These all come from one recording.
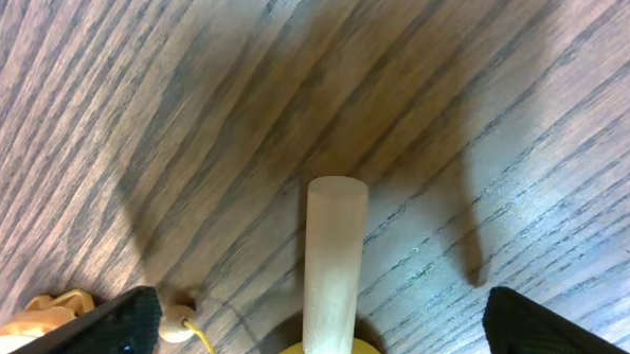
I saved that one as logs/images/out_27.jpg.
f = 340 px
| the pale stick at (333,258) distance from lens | 0.087 m |
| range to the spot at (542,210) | 0.092 m |
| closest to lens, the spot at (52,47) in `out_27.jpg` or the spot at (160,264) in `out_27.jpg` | the spot at (52,47) in `out_27.jpg` |
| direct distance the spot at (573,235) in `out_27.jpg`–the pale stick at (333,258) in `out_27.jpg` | 0.068 m |
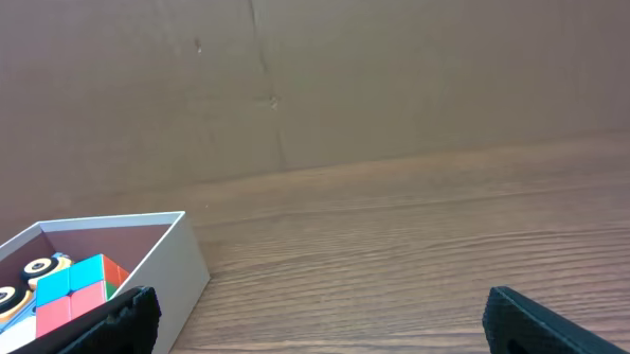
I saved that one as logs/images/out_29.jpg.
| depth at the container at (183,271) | 0.347 m |
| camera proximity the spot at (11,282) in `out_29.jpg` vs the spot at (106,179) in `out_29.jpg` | the spot at (11,282) in `out_29.jpg` |
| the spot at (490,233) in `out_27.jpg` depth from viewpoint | 0.096 m |
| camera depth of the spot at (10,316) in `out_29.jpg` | 0.314 m |
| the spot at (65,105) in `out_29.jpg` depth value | 0.601 m |
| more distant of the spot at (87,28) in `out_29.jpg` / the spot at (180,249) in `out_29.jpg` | the spot at (87,28) in `out_29.jpg` |
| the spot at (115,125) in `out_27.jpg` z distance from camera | 0.093 m |
